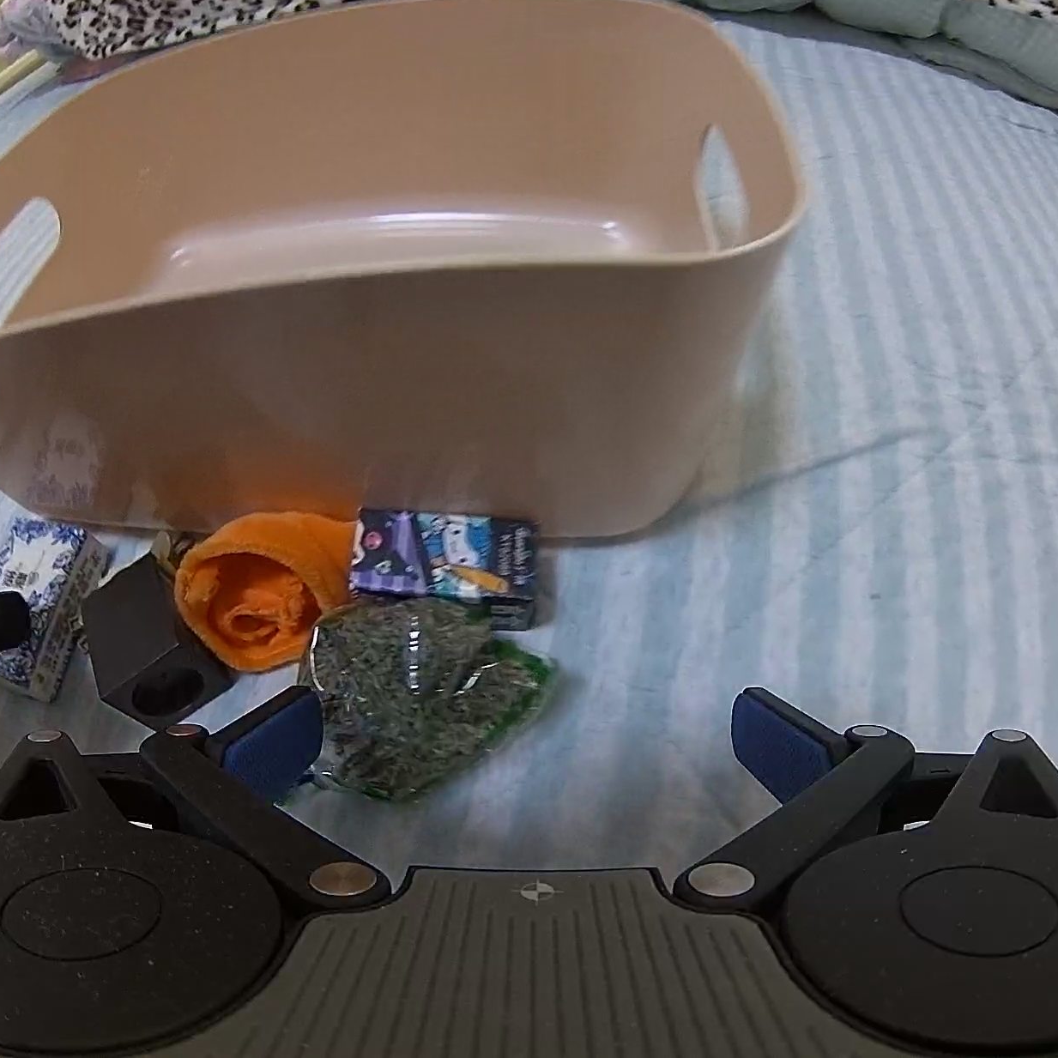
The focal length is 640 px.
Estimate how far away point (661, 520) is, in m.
0.198
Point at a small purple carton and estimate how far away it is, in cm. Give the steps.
Pixel: (475, 559)
Edges: (353, 557), (536, 577)
Span in pixels = sqrt((536 - 353)^2 + (577 - 557)^2) = 184 px
True span ≈ 4.9 cm
Distance = focal length * true span / span in pixels = 640 * 4.9 / 184 = 17.0 cm
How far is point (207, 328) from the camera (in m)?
0.103
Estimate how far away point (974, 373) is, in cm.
22.2
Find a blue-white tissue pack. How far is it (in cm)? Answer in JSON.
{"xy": [51, 564], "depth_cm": 18.1}
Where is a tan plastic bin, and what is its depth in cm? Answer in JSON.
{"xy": [489, 145], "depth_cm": 24.9}
